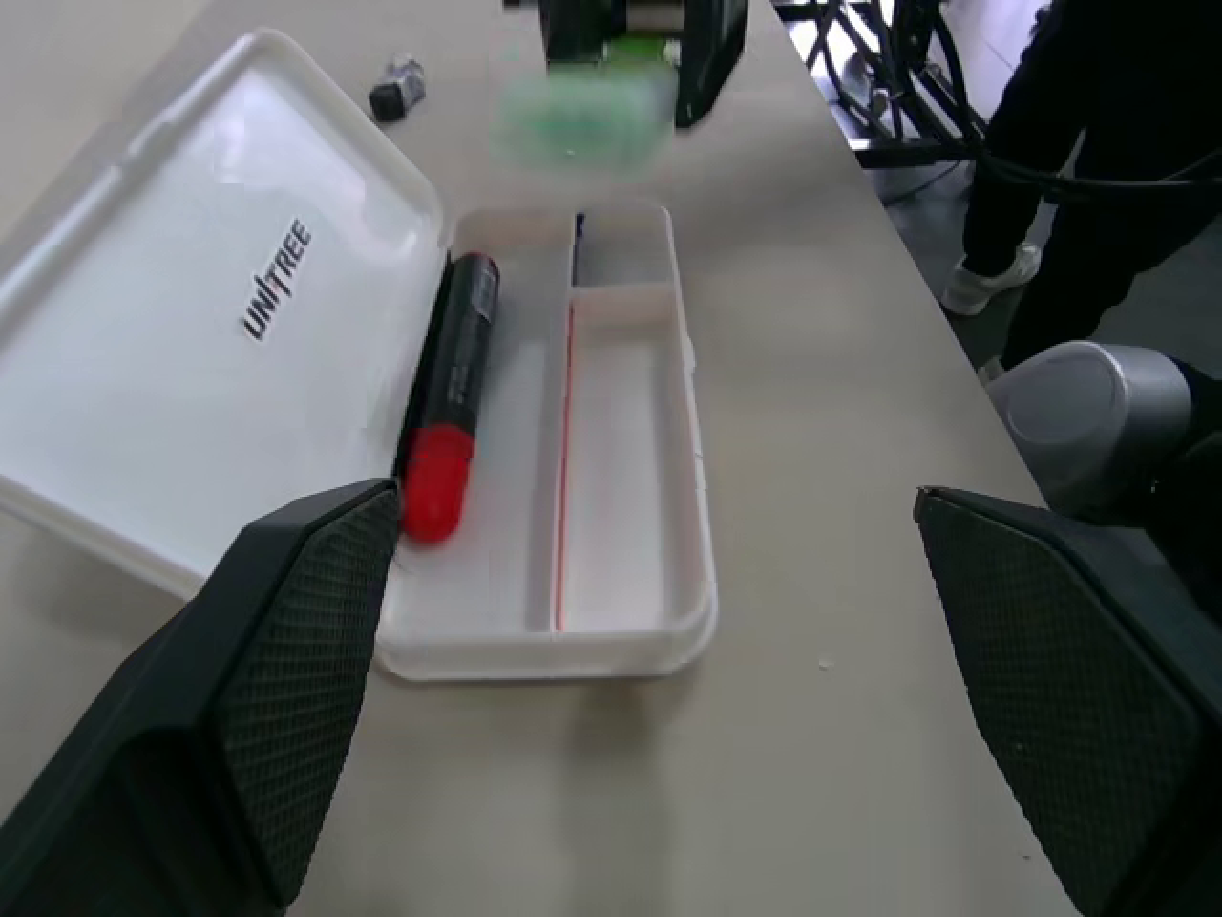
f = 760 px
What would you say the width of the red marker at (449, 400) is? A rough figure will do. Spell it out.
fifteen millimetres
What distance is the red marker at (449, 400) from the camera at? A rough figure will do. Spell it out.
two hundred eleven millimetres
